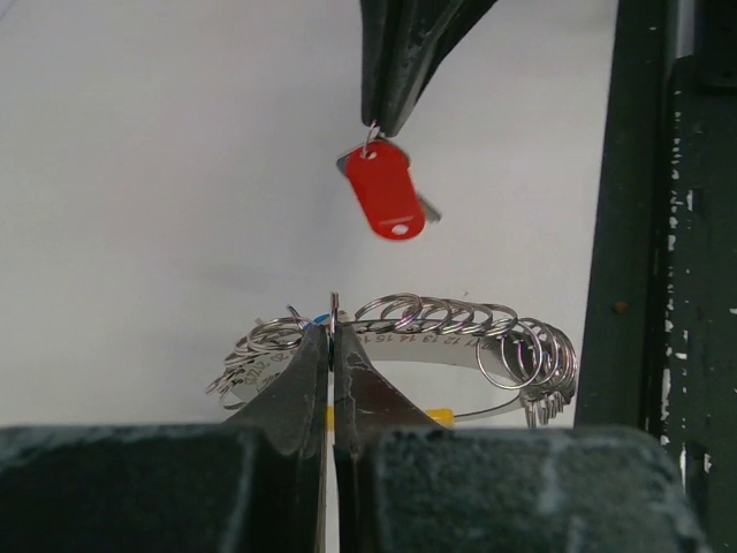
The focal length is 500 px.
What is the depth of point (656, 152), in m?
0.33
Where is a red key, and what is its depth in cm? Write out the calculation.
Position in the image: (373, 166)
Edge pixels: (361, 205), (411, 179)
Apparent size = √((411 - 361)² + (205 - 179)²) = 56 px
Real size ≈ 2.0 cm
Depth = focal length · real size / apparent size = 500 · 2.0 / 56 = 17.9 cm
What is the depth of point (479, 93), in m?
0.37
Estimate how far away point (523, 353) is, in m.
0.17
